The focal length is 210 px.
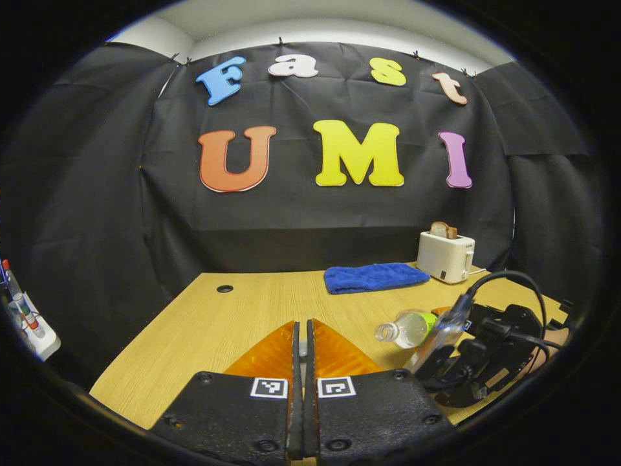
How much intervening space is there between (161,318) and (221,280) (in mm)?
290

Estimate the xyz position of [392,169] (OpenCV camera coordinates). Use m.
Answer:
(0.311, -0.271, 0.708)

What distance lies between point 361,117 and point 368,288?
71.4 centimetres

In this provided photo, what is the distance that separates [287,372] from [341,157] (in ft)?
2.436

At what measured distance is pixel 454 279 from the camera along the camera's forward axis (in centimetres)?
50.4

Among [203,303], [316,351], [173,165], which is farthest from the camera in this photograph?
[173,165]

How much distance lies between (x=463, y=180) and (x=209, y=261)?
1071 mm

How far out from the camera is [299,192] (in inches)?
27.57

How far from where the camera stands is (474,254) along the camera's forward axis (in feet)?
2.192

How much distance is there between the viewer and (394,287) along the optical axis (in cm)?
55.4

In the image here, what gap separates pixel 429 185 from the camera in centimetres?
69.0

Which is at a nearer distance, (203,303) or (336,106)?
(203,303)

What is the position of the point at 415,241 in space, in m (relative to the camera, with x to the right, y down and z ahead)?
(0.411, 0.033, 0.734)

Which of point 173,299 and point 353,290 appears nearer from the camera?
point 353,290

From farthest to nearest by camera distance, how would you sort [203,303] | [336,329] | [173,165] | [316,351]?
[173,165] > [203,303] > [336,329] > [316,351]

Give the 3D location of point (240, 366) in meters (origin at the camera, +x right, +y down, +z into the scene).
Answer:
(-0.034, 0.075, 0.078)

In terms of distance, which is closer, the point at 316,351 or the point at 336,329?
the point at 316,351

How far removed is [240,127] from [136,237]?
2.041ft

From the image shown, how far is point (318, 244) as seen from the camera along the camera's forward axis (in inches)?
28.12

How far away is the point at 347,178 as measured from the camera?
70.9 cm

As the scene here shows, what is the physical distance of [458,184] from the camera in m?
0.656

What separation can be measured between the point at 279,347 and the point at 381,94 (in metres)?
1.036

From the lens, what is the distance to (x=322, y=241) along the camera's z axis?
713 millimetres
